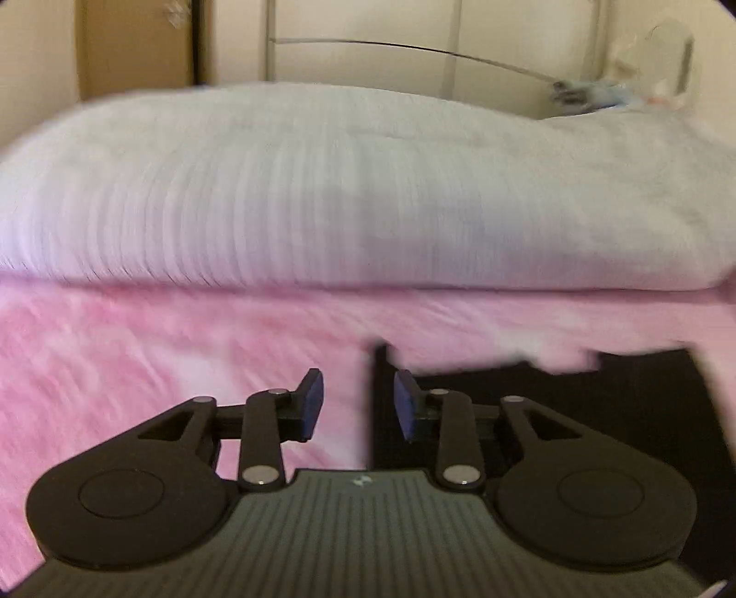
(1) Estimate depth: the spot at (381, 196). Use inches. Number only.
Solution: 10.5
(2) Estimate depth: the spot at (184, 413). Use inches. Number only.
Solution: 3.2
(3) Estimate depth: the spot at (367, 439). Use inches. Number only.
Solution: 7.8
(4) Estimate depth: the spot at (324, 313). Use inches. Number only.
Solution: 10.9
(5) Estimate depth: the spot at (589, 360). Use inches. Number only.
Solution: 10.3
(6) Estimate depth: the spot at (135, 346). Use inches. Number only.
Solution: 9.0
